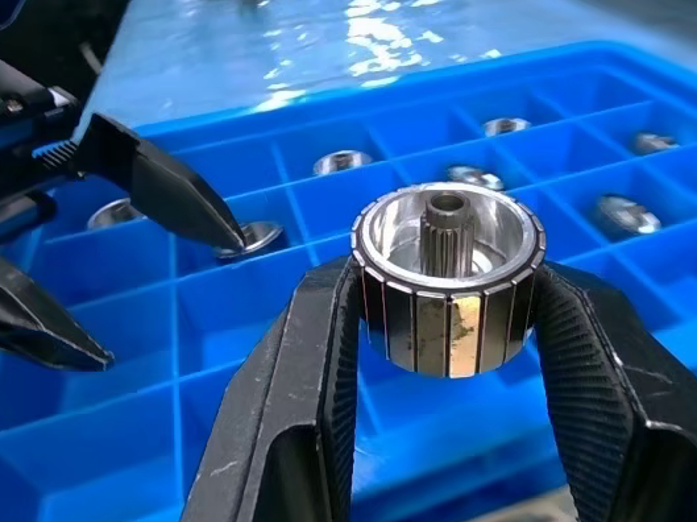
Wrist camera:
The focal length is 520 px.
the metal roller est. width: 2.8cm
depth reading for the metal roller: 8.5cm
